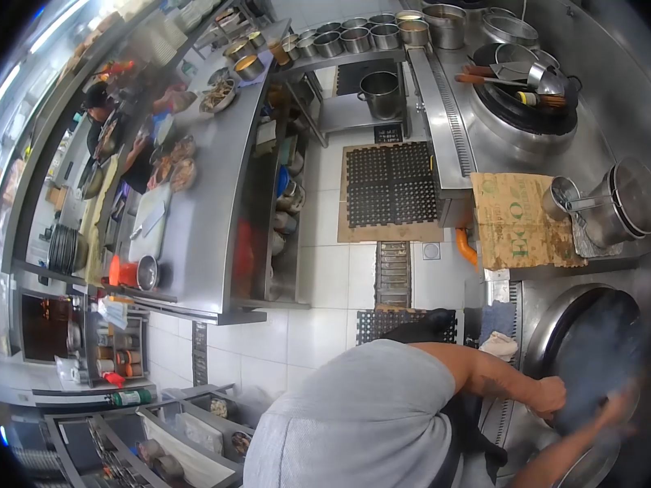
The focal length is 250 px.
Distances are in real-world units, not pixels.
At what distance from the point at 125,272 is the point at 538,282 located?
1.70 meters

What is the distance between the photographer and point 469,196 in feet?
2.41

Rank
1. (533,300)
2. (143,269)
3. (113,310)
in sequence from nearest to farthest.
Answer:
(533,300), (143,269), (113,310)

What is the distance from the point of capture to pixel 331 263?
1590 mm

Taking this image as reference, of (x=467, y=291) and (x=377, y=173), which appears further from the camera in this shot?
(x=377, y=173)

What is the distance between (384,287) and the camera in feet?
4.79

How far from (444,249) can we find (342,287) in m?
0.66

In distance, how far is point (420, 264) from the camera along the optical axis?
1.39 meters

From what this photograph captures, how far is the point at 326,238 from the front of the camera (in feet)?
5.32

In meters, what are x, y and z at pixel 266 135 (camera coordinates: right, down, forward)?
(-0.360, -0.648, 1.362)

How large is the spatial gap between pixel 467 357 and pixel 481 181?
0.58 meters

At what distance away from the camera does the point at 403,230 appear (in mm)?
1487

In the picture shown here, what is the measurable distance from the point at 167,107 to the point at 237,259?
0.98 metres

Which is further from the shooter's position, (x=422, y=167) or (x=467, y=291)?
(x=422, y=167)

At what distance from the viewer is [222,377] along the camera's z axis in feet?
5.64

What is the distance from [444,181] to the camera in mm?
709

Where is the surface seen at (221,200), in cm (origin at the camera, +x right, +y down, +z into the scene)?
(-40.1, -16.7, 89.2)

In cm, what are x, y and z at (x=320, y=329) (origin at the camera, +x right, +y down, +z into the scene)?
(-3.3, 53.9, 151.4)

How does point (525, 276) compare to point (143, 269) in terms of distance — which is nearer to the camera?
point (525, 276)

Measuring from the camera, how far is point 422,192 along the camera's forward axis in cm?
151.3

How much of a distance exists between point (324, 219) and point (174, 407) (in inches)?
66.14

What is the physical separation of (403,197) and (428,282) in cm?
56.1

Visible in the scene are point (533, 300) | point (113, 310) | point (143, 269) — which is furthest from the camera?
point (113, 310)
